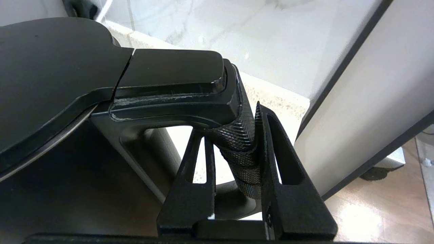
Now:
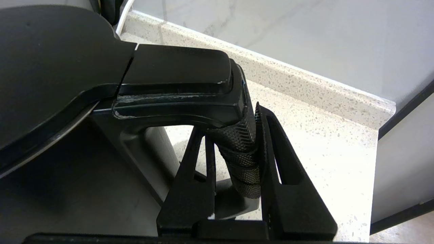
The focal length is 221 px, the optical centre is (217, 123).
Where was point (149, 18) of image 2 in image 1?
[120, 27]
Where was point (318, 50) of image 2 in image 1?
[251, 58]
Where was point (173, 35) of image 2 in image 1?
[140, 43]
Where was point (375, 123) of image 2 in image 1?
[297, 115]
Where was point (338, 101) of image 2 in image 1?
[269, 99]
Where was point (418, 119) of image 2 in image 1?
[328, 112]
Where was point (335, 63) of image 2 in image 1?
[264, 68]
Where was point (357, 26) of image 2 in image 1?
[274, 42]
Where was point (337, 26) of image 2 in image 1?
[261, 41]
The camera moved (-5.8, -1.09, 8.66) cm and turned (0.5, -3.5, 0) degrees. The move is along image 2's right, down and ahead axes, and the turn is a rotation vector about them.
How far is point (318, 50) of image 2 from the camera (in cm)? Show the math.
In image 1: (251, 58)
Lens distortion: small
With the camera's turn undone = (251, 58) rotated by (-0.5, 3.5, 0) degrees = (265, 59)
Disparity in x = 265 - 318 = -53 px
Pixels from centre = 265 - 217 = 48 px
Depth = (focal length · move right - pixels from centre · move ahead) / disparity = (221 · (-5.8) - 48 · 8.66) / (-53) = (-1281.8 - 415.68) / (-53) = -1697.48 / (-53) = 32.0 cm
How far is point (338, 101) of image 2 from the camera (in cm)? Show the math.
In image 1: (269, 99)
Lens distortion: small
With the camera's turn undone = (269, 99) rotated by (-0.5, 3.5, 0) degrees = (283, 101)
Disparity in x = 283 - 338 = -55 px
Pixels from centre = 283 - 217 = 66 px
Depth = (focal length · move right - pixels from centre · move ahead) / disparity = (221 · (-5.8) - 66 · 8.66) / (-55) = (-1281.8 - 571.56) / (-55) = -1853.36 / (-55) = 33.7 cm
